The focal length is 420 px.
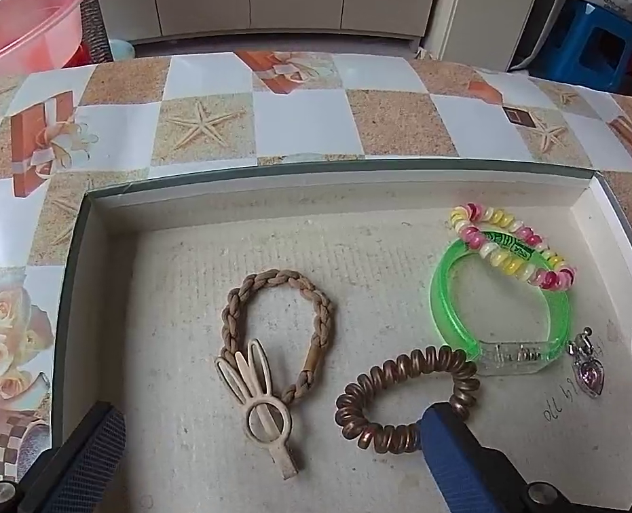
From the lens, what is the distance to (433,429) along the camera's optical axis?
0.100m

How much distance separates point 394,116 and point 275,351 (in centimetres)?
17.9

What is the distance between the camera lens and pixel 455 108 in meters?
0.283

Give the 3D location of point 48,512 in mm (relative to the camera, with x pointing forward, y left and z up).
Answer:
(57, 50, -48)

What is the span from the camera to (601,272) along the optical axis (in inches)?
8.57

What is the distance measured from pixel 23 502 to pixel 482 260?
21.5 centimetres

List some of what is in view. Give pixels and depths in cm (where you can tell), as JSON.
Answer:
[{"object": "green bangle", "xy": [499, 304]}, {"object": "beaded bracelet", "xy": [512, 239]}, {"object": "brown coil tie", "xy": [404, 399]}, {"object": "beige hair clip", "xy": [265, 416], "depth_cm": 15.1}, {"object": "pink basin", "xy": [10, 32], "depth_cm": 69.9}, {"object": "heart pendant", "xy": [592, 375], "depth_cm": 17.4}]

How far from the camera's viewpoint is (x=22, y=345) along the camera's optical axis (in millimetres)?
159

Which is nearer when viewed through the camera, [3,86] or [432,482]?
[432,482]

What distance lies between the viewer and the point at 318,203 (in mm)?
209

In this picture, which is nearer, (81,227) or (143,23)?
(81,227)

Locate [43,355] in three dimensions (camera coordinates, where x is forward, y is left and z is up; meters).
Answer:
(0.160, 0.125, -0.044)

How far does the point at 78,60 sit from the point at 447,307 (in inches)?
34.65

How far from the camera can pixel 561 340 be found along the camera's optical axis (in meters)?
0.170

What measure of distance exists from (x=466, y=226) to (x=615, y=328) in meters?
0.117

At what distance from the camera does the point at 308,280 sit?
0.185 m

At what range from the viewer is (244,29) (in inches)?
47.52

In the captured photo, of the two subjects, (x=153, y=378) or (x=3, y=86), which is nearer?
(x=153, y=378)
